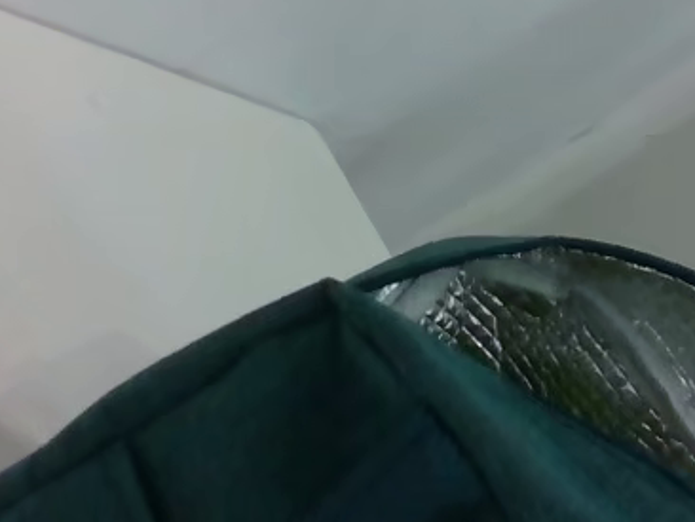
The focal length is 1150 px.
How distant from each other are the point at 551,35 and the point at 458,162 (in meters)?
0.235

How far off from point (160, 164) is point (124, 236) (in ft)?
0.270

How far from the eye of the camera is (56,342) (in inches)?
17.06

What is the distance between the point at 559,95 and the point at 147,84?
0.581 meters

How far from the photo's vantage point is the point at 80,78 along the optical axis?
22.38 inches

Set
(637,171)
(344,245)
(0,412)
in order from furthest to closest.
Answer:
(637,171), (344,245), (0,412)

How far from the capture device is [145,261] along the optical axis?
52.6 cm

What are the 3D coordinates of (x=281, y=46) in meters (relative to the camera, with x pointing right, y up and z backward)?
(-0.041, 0.133, -0.715)

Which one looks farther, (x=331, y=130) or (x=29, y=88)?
(x=331, y=130)

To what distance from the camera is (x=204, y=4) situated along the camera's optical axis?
61.9 centimetres

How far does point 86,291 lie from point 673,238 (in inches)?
46.98

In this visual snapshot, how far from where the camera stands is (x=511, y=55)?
3.103ft

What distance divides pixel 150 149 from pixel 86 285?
140 mm

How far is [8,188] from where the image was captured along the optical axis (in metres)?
0.462

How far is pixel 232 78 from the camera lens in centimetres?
72.0

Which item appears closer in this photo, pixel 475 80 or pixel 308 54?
pixel 308 54

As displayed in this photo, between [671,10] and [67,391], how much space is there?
0.795m

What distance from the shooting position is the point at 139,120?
1.976 ft

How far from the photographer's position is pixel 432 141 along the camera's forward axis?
1050 mm

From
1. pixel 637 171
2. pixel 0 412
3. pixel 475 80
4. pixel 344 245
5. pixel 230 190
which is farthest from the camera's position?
pixel 637 171

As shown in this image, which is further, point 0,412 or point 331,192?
point 331,192

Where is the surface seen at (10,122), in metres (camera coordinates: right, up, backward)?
(-0.141, 0.058, -0.491)

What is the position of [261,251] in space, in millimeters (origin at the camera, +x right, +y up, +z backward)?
(-48, 5, -648)
